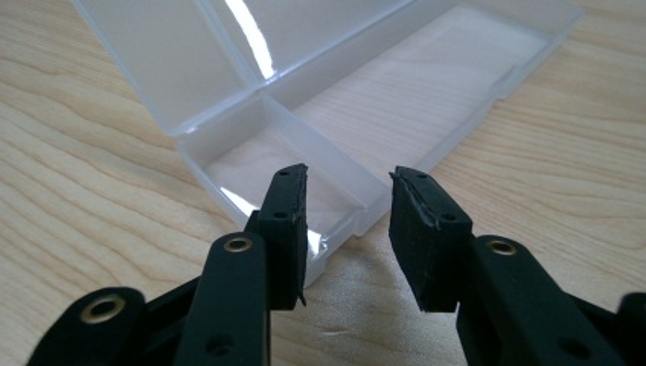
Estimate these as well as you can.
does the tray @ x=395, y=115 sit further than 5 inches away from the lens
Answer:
Yes
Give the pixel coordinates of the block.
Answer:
Not in view
